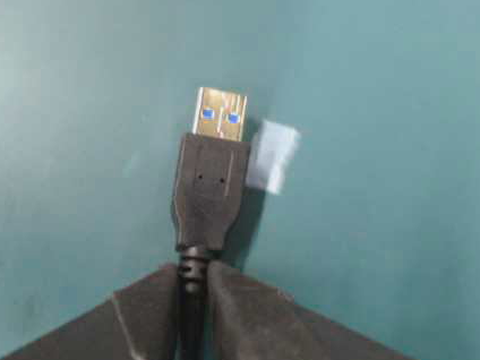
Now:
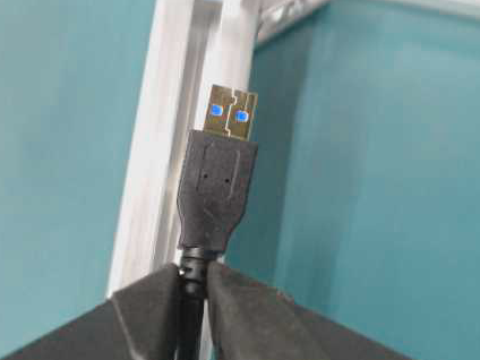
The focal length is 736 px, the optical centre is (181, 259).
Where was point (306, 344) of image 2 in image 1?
on the gripper
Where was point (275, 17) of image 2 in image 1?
out of view
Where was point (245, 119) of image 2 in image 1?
moved
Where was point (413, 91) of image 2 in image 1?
out of view
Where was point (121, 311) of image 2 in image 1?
on the gripper
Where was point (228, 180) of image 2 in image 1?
moved
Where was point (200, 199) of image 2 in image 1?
moved
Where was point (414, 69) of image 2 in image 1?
out of view
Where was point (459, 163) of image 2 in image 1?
out of view
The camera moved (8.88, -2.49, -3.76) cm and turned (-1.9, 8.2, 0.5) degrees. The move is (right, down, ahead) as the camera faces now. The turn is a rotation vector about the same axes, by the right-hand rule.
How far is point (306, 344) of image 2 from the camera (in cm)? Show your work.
Match in image 1: it moves with the camera, so can't triangulate
Depth by eye ≈ 9.5 cm
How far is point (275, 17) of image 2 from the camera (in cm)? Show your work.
Match in image 1: out of view, so can't triangulate
Depth by eye ≈ 22.6 cm
